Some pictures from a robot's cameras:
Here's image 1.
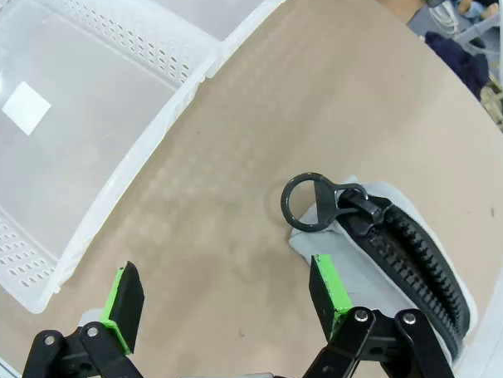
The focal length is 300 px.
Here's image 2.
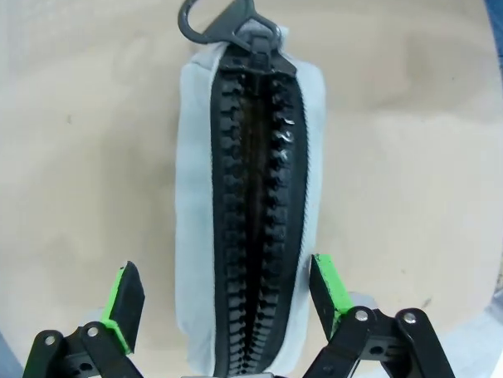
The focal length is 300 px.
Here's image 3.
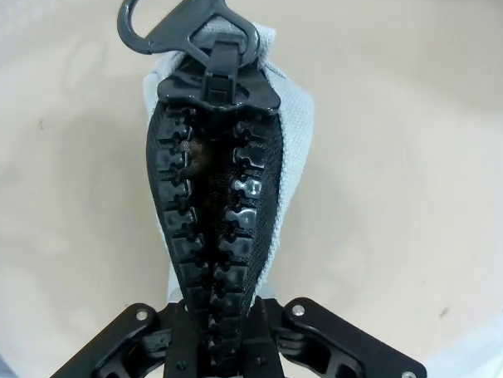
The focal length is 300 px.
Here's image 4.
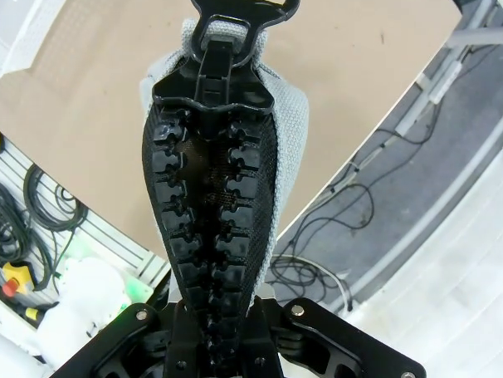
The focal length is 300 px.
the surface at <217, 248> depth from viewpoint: 3.3 inches
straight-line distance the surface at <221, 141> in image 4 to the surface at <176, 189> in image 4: 0.8 inches
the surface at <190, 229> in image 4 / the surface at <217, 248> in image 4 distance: 0.4 inches
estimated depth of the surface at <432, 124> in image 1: 10.7 inches
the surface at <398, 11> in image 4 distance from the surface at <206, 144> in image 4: 14.8 inches
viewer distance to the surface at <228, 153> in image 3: 3.4 inches
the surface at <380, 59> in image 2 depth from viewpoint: 7.7 inches
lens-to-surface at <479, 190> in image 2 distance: 8.2 inches
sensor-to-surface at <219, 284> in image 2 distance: 5.0 inches
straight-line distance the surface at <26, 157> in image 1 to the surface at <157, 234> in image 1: 6.5 inches
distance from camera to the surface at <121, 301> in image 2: 4.0 inches
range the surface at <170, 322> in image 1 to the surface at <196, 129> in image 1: 6.9 inches
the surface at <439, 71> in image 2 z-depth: 7.6 inches
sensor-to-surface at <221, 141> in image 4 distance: 3.5 inches
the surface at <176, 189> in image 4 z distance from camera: 3.2 inches
